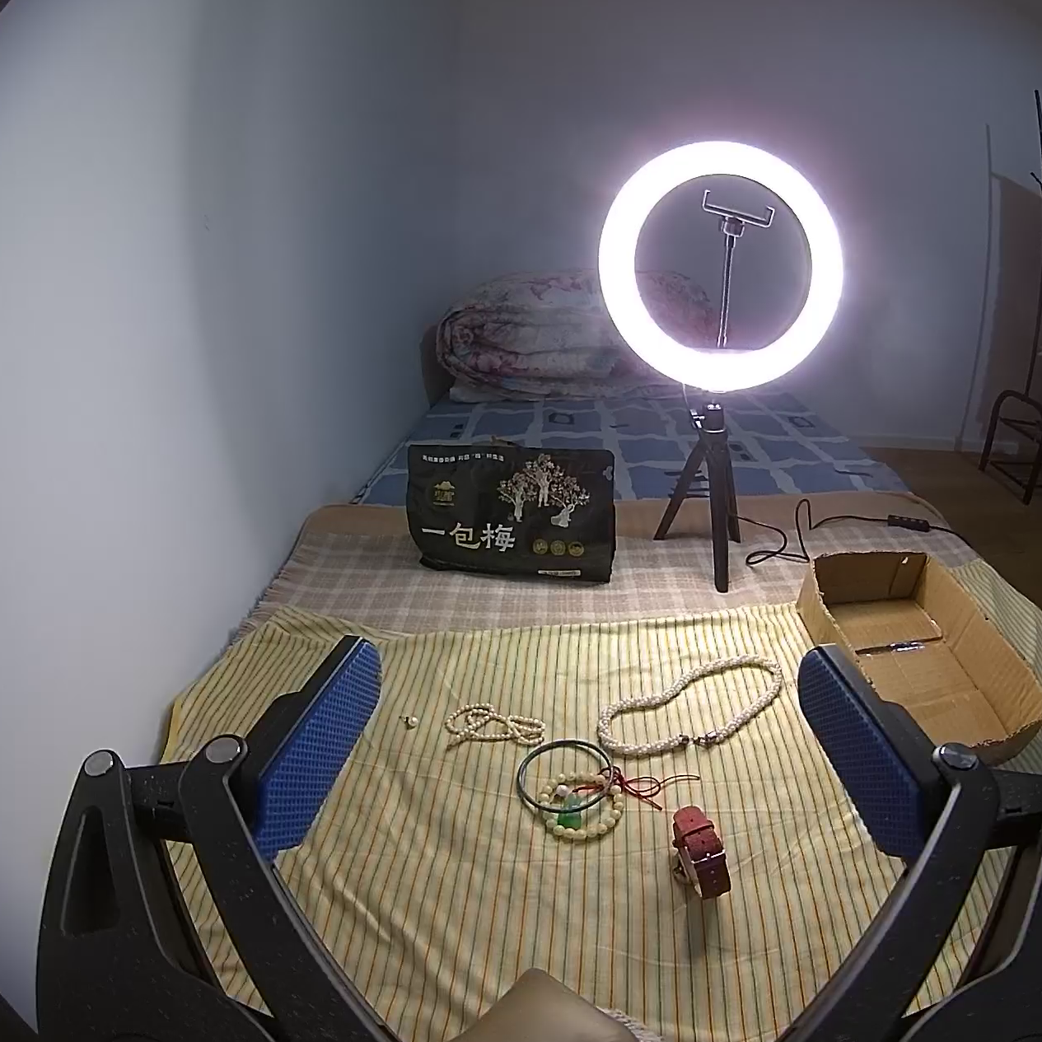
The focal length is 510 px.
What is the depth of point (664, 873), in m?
0.259
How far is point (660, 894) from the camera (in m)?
0.245
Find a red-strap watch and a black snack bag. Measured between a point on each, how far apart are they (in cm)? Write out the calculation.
Red-strap watch: pixel (702, 850), depth: about 23.0 cm
Black snack bag: pixel (512, 516), depth: about 54.2 cm
Gap in the image plane: about 22.8 cm
Depth gap = 54.2 - 23.0 = 31.2 cm
Straight-line distance = sqrt(gap in the image plane^2 + depth gap^2) = sqrt(22.8^2 + 31.2^2) = 38.6 cm
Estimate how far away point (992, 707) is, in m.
0.326
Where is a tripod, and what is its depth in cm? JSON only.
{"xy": [717, 480], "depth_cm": 54.0}
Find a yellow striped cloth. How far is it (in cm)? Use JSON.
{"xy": [434, 887], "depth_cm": 24.4}
